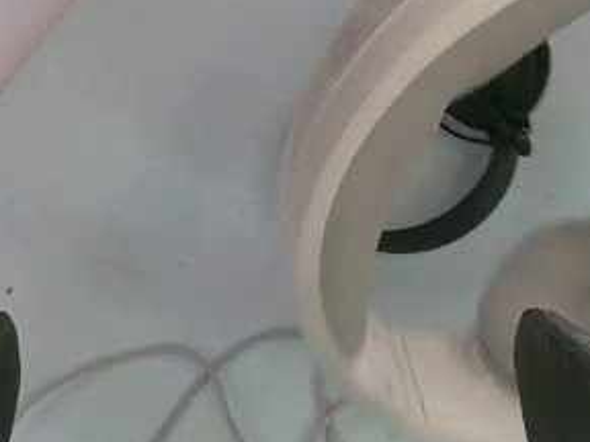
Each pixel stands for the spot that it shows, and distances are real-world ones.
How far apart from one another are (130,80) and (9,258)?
165 mm

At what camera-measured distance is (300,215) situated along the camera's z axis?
0.20 meters

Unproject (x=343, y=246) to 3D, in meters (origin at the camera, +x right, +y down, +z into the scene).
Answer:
(0.011, 0.006, 0.211)

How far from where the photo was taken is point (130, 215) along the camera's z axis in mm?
626

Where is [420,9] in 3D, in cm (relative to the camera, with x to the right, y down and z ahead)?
(2.5, -4.2, 17.6)

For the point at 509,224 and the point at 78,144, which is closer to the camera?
the point at 509,224

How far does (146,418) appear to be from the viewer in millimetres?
550

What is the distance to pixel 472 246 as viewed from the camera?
1.752 ft

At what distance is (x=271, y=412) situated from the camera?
0.53 meters

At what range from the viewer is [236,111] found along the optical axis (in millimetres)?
638

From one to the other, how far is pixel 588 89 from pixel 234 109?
0.801 ft

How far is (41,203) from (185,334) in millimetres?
171

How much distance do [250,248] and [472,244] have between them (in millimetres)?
144

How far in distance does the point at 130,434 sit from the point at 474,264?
23.7 centimetres

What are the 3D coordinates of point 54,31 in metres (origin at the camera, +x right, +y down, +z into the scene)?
(-0.203, -0.160, 0.739)

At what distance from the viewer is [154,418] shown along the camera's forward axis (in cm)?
54.8

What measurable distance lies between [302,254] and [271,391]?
1.122ft

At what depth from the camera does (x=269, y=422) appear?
1.718 ft

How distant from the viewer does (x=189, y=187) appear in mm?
621
